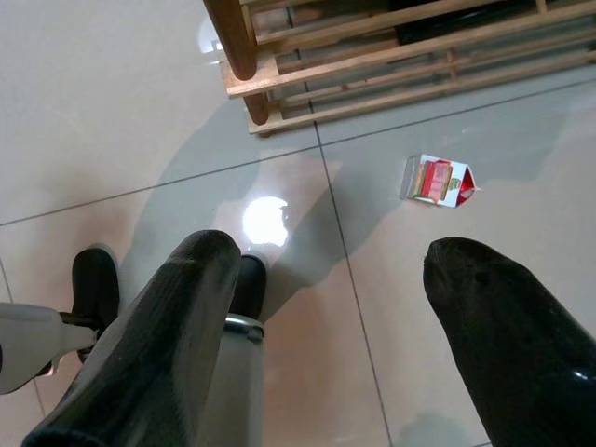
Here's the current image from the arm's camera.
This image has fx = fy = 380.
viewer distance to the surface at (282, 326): 644 mm
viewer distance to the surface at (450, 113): 617 mm
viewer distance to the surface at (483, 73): 602 mm
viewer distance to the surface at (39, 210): 634 mm
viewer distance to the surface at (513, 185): 622 mm
